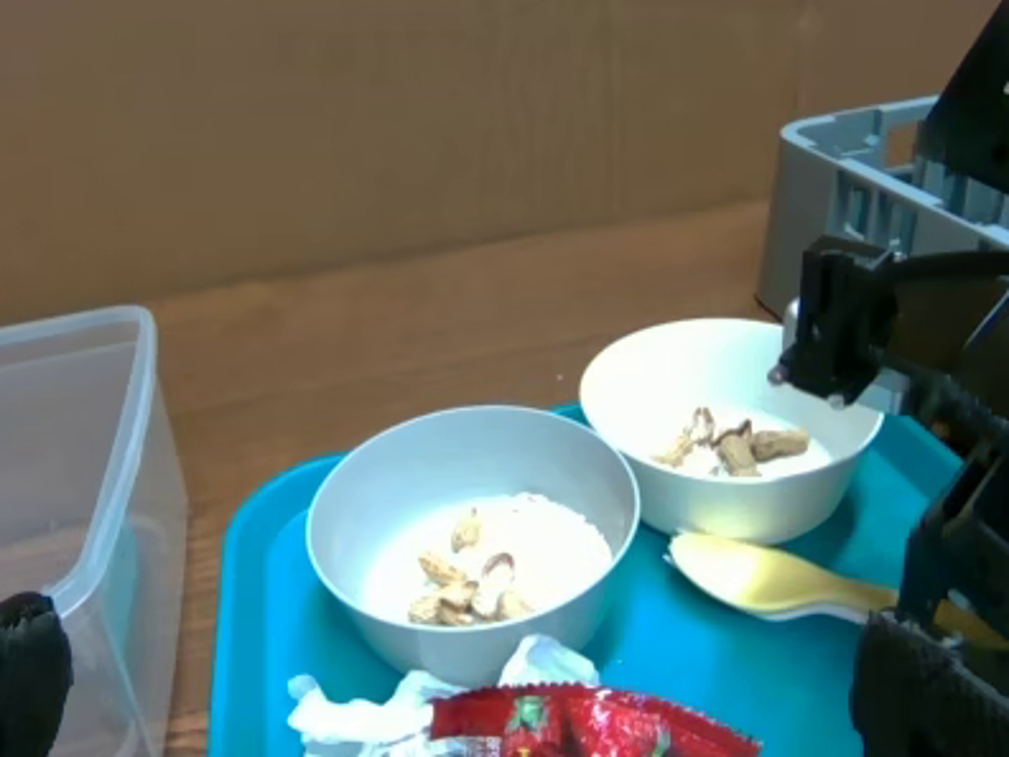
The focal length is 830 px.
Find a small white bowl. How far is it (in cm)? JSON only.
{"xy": [684, 365], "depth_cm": 38.9}
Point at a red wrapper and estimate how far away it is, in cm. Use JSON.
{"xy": [549, 742], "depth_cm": 19.3}
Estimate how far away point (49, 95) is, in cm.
53.9
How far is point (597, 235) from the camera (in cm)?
61.6
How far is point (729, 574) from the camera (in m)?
0.303
